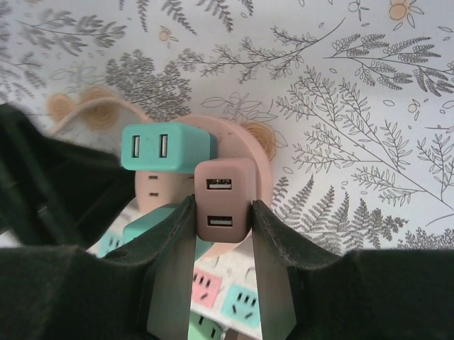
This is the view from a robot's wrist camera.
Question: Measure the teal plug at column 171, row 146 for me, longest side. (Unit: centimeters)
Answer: 5.3cm

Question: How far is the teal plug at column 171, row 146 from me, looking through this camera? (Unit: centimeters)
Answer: 12.9cm

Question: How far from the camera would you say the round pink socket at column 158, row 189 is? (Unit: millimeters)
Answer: 184mm

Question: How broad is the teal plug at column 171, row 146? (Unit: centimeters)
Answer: 2.3cm

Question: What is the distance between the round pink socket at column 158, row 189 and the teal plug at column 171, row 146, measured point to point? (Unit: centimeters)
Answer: 6.4cm

